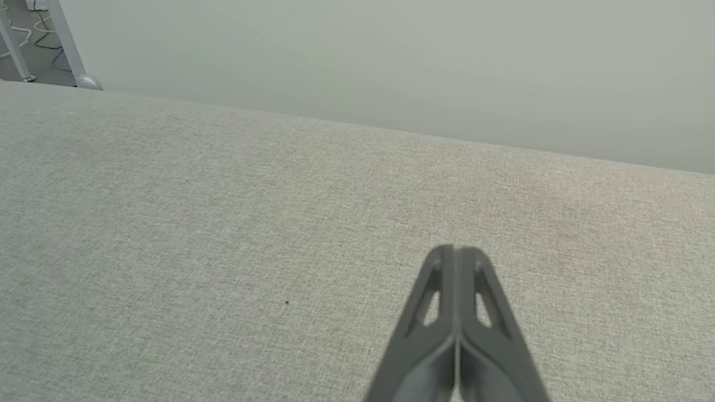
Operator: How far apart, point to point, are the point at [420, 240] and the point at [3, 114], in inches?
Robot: Around 16.2 inches.
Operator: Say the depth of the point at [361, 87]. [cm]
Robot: Around 69.3 centimetres.
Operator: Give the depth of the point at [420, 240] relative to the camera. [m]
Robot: Around 0.325 metres.
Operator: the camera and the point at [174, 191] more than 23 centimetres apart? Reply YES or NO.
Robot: YES.
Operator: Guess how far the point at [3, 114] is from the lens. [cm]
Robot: Around 50.2 centimetres.
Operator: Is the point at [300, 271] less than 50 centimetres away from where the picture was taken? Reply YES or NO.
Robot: YES.
